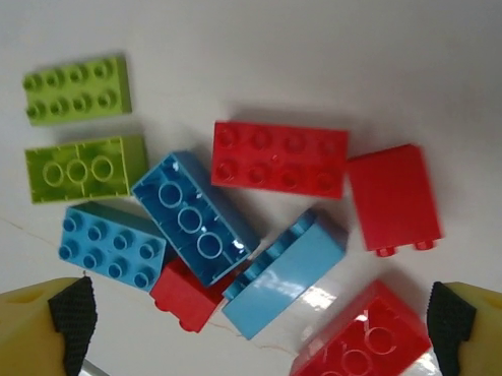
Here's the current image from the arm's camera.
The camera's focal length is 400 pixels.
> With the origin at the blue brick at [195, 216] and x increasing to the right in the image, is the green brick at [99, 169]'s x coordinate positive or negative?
Negative
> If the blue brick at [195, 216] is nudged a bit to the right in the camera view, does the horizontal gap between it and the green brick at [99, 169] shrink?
No
